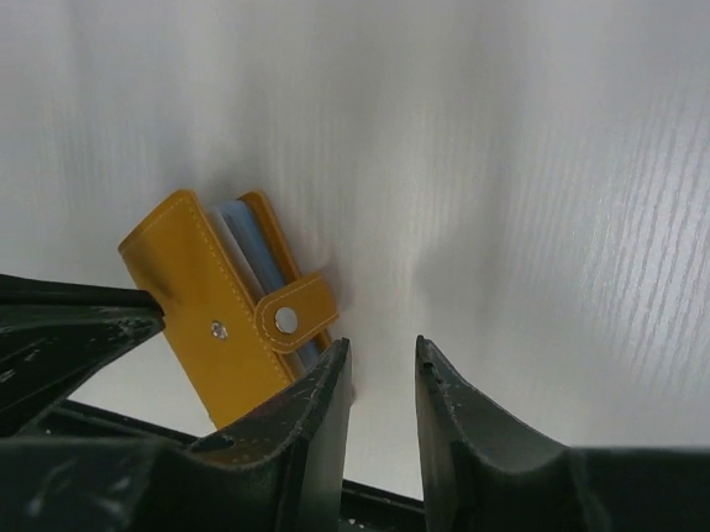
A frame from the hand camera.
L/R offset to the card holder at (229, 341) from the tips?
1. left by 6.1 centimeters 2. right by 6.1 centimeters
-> 1
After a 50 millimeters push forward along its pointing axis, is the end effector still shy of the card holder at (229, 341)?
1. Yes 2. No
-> 2
